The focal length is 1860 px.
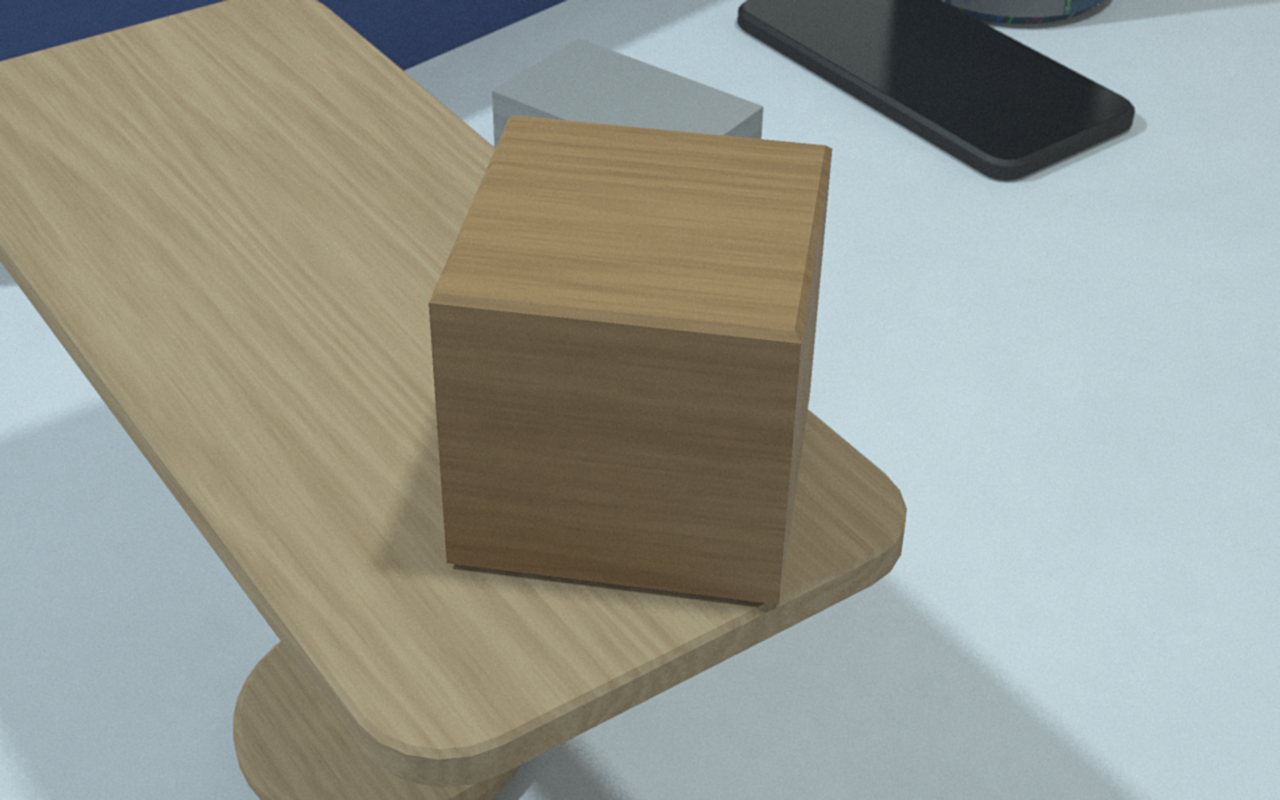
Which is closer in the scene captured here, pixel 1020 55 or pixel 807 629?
pixel 807 629

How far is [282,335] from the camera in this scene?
1.096 ft

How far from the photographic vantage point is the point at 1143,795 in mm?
417

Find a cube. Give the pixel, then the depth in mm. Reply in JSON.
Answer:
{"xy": [630, 356], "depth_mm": 256}

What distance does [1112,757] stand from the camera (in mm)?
425

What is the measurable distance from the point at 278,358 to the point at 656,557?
0.089 meters

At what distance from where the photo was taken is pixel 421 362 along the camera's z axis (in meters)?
0.329

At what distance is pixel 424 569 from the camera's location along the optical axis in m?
0.287

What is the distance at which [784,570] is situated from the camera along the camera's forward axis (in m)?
0.288

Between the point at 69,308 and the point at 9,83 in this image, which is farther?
the point at 9,83

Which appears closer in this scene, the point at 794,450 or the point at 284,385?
the point at 794,450

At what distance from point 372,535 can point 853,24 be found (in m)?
0.443

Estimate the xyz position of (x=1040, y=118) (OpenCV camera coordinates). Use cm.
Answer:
(13.7, -9.6, 63.6)

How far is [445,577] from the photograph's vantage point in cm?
28.6

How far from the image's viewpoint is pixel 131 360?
32.8cm

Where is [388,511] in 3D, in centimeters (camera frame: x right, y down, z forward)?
(-4.0, 1.8, 29.8)

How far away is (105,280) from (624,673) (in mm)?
138

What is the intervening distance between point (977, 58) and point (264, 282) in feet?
1.272
